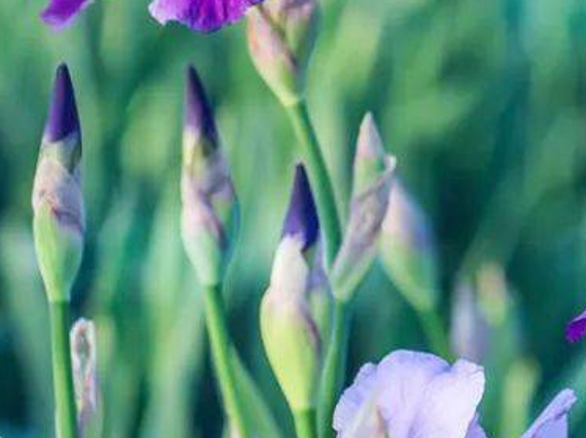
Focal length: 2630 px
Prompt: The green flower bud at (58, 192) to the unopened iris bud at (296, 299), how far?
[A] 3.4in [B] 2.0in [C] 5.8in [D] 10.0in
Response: [A]

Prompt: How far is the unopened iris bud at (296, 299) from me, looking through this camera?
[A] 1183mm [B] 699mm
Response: [B]

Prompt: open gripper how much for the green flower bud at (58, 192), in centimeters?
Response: 1.4cm

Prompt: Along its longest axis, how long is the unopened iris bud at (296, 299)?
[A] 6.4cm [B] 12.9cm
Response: [A]

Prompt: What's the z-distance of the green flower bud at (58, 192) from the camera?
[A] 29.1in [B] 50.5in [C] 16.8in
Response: [A]

